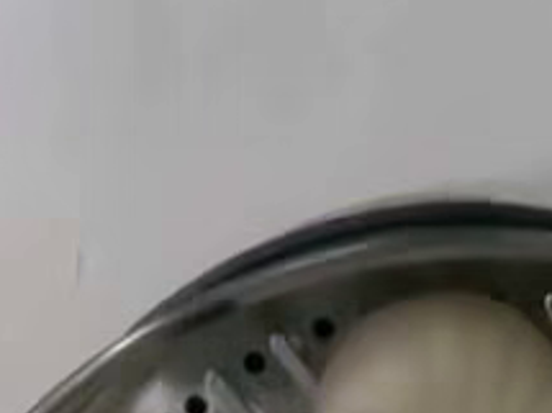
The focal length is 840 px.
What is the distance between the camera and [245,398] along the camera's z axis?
0.256 meters

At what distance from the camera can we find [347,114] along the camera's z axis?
39.4 centimetres

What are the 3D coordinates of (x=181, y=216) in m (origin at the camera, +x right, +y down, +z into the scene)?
(-0.042, 0.006, 0.405)

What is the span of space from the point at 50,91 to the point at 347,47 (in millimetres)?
136

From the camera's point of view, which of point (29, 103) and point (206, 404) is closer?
point (206, 404)

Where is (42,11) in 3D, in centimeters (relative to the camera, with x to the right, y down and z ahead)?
(-10.1, -8.6, 40.6)

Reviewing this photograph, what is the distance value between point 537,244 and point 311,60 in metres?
0.230

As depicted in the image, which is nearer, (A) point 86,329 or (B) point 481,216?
(B) point 481,216

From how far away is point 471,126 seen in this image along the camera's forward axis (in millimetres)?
388

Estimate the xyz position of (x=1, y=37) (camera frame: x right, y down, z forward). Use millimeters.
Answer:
(-120, -74, 408)

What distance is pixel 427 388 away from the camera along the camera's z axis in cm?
20.9

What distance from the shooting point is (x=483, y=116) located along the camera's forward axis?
0.387 meters

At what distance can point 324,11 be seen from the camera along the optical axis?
1.287ft

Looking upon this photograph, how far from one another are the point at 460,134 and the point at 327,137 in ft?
0.204

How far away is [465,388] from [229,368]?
3.07 inches

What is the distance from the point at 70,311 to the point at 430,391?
245 millimetres

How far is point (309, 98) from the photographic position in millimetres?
396

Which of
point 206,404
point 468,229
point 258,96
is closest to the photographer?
point 468,229

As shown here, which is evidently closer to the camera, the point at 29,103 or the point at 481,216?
the point at 481,216

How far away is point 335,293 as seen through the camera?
0.815 ft

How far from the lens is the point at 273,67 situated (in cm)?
39.6

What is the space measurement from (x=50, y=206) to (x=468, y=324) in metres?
0.247

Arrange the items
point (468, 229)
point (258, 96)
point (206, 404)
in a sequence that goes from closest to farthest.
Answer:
point (468, 229), point (206, 404), point (258, 96)
